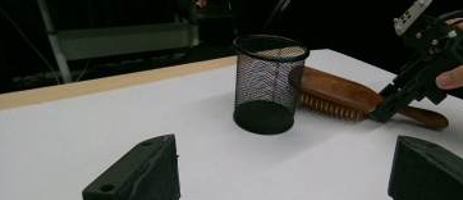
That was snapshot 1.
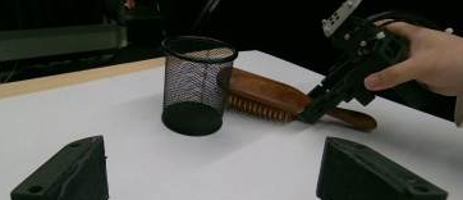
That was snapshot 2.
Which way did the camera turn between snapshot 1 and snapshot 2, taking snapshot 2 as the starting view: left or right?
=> Left.
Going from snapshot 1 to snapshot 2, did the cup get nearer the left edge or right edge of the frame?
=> Left edge.
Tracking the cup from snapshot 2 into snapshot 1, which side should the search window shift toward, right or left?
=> Right.
